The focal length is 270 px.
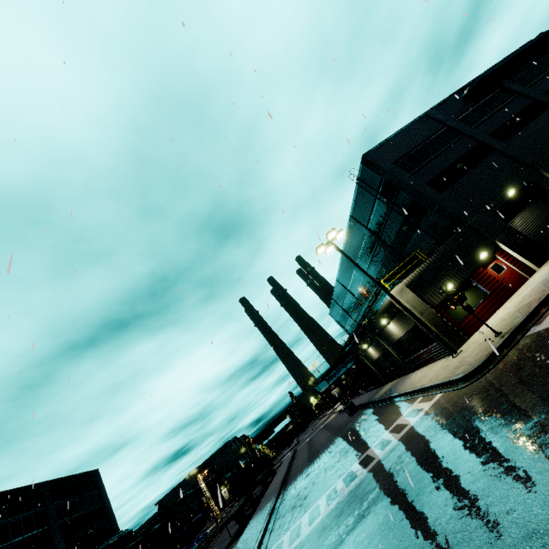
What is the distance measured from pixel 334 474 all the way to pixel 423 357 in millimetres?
10260

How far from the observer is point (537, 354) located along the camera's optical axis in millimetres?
8211

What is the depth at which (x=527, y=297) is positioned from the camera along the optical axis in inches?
534

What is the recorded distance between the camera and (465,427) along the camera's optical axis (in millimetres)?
7848

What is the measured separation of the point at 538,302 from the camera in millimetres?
11391

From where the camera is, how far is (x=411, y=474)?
26.2 ft

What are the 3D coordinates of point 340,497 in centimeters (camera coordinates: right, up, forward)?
(266, -894, 1098)

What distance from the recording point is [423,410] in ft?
40.4

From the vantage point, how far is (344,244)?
3569 cm

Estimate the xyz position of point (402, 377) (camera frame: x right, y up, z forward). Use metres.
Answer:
(11.68, -9.34, 25.00)

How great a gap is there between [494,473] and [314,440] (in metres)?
43.8

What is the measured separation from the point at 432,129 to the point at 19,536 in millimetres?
50604

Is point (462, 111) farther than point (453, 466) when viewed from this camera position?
Yes

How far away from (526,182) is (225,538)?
1671 inches

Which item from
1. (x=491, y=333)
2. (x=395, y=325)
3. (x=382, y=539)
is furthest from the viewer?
(x=395, y=325)

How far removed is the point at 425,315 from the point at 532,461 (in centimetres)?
1281

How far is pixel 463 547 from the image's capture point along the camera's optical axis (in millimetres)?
4430

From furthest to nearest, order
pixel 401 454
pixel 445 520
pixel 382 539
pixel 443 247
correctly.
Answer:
pixel 443 247 > pixel 401 454 > pixel 382 539 > pixel 445 520

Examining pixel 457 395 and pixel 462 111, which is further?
pixel 462 111

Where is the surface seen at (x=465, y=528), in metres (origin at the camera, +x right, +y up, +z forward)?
(3.29, -4.38, 4.73)

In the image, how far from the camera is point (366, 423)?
20484 millimetres

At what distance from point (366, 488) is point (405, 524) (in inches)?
160

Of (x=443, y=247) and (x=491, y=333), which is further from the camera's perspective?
(x=443, y=247)
